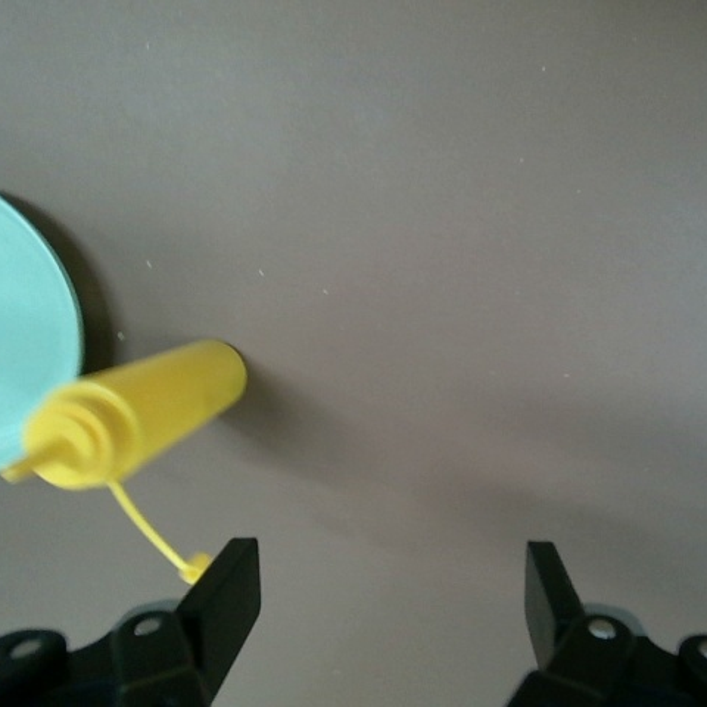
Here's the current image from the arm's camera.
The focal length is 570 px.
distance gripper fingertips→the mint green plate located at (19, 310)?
13.5 inches
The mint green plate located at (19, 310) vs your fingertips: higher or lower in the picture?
higher
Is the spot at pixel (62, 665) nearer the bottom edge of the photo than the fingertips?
yes
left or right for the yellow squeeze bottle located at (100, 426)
left
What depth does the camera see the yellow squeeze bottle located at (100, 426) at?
9.2 inches
